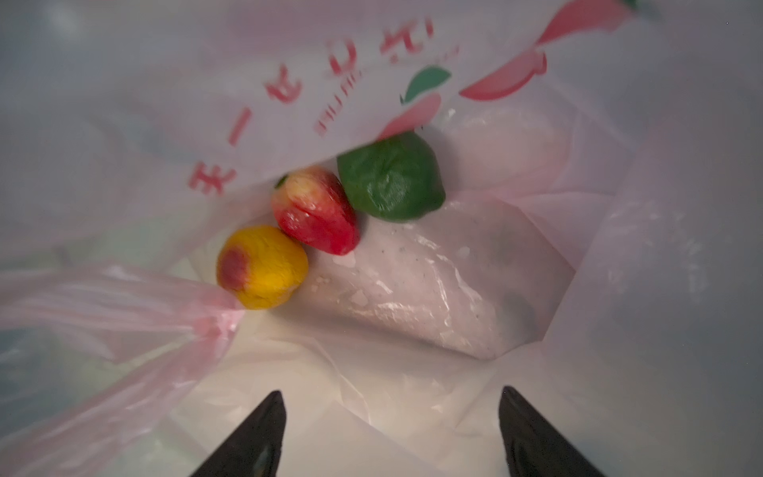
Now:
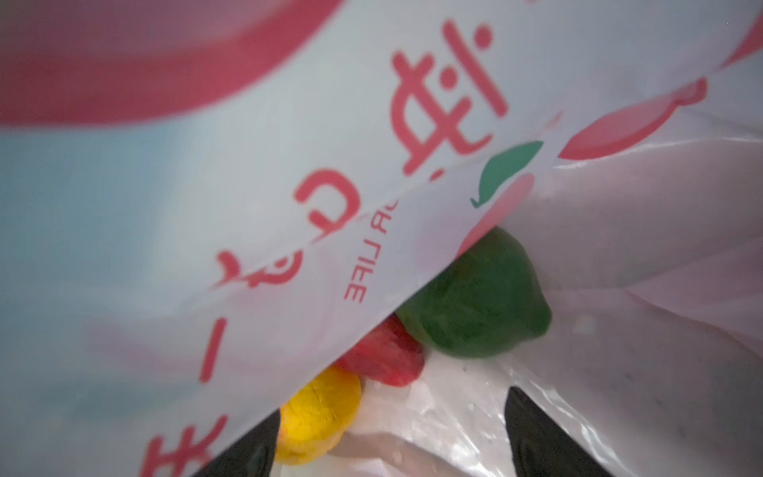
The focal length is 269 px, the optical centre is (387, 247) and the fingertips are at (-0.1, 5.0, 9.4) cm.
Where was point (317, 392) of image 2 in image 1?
[280, 251]
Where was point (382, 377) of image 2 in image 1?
[327, 246]
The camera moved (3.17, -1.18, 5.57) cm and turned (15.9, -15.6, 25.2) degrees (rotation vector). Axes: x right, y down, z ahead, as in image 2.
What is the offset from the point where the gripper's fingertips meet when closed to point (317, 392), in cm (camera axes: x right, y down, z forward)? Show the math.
Match in image 1: (280, 251)
Lens distortion: small, but non-square pixels can throw off triangulation
Estimated depth ≈ 15.8 cm
Right of the camera ≈ -4.1 cm
Down from the camera ≈ 7.9 cm
From the fingertips = (right, down, depth) − fingertips = (-4.1, 7.9, 15.8) − (-0.1, 5.0, 9.4) = (-4.0, 2.9, 6.4) cm
Would the fingertips close on that exact spot? no
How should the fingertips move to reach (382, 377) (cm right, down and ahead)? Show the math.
Match in image 1: (327, 246)
Lens distortion: small, but non-square pixels can throw off triangulation
Estimated depth ≈ 15.8 cm
Right of the camera ≈ -0.3 cm
Down from the camera ≈ 7.1 cm
From the fingertips = (right, down, depth) − fingertips = (-0.3, 7.1, 15.8) − (-0.1, 5.0, 9.4) = (-0.2, 2.1, 6.4) cm
Would the fingertips close on that exact spot? no
